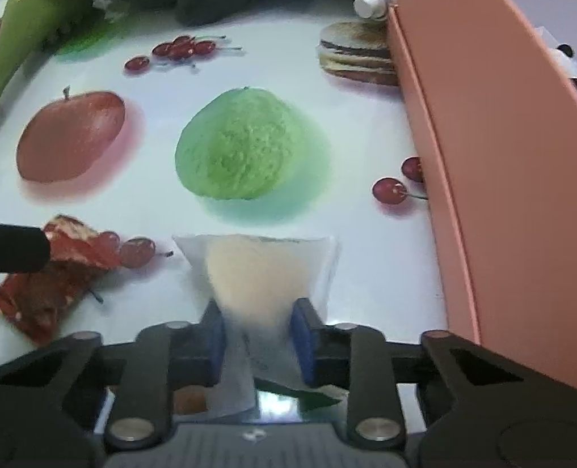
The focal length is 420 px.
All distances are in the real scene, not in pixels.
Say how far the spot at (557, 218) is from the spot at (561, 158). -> approx 0.6 inches
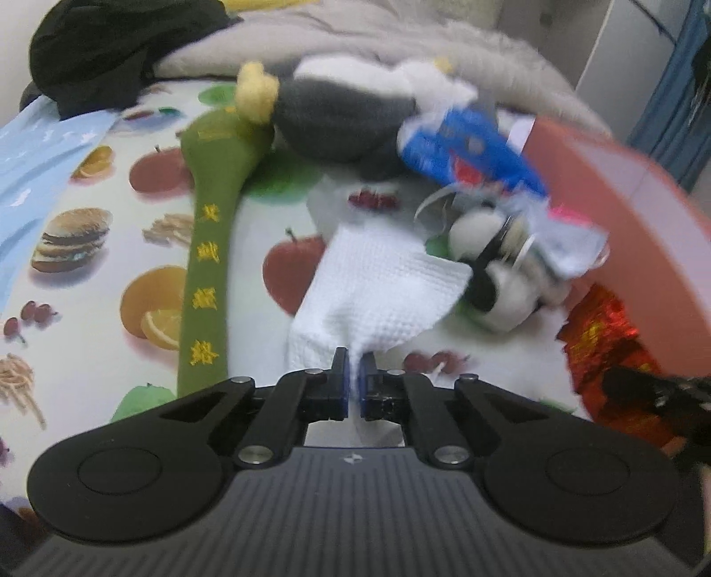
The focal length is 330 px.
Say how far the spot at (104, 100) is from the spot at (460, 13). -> approx 73.4 inches
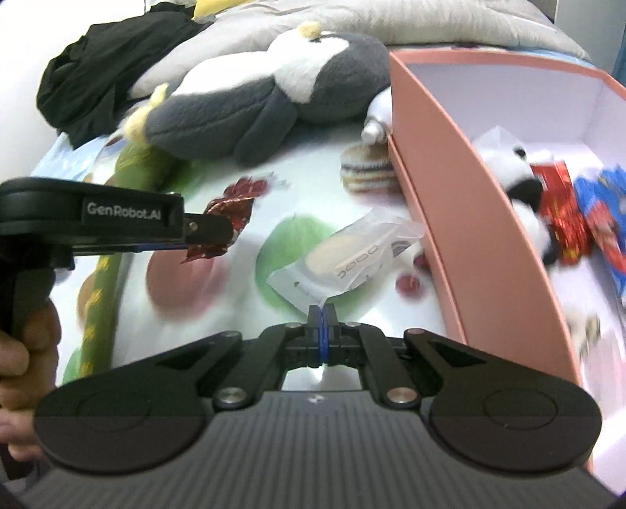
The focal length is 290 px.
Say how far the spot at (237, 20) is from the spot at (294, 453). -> approx 34.5 inches
